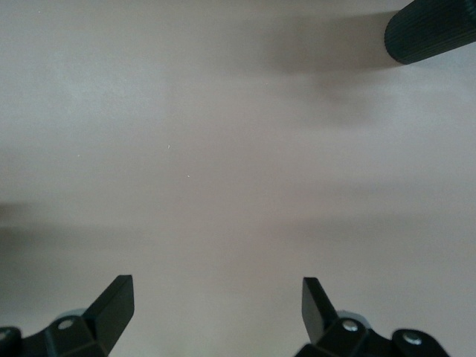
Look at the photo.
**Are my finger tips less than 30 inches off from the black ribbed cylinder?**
yes

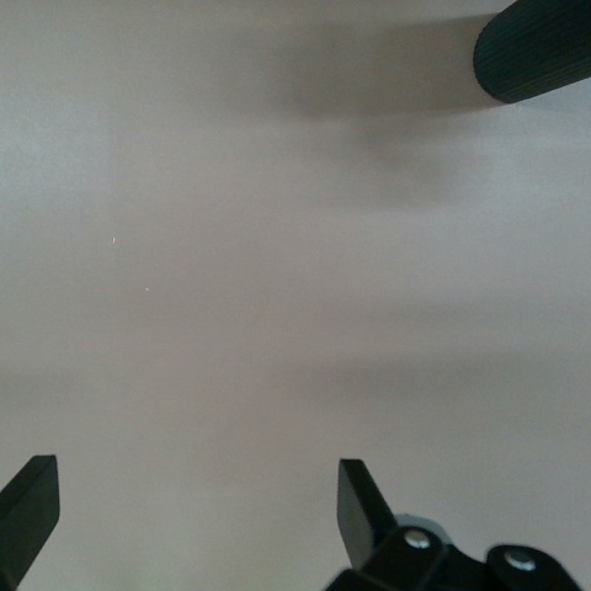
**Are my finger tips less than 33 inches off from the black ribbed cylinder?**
yes

